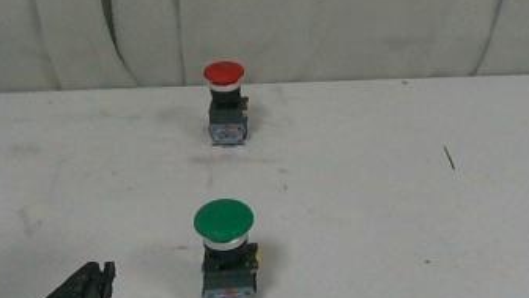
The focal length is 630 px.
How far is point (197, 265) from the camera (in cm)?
47.3
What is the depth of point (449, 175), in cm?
56.4
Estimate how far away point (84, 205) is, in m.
0.539
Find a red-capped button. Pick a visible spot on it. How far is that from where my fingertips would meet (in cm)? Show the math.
Where the fingertips would meet: pixel (338, 265), depth ≈ 10.0 cm
Red-capped button: pixel (219, 73), depth ≈ 57.8 cm
Ahead = object depth - fingertip depth = 57.8 - 10.0 = 47.8 cm
Right of the fingertips ≈ -7.2 cm
Down from the fingertips ≈ -6.9 cm
Total distance = √(ahead² + right² + down²) = √(47.8² + (-7.2)² + (-6.9)²) = 48.8 cm
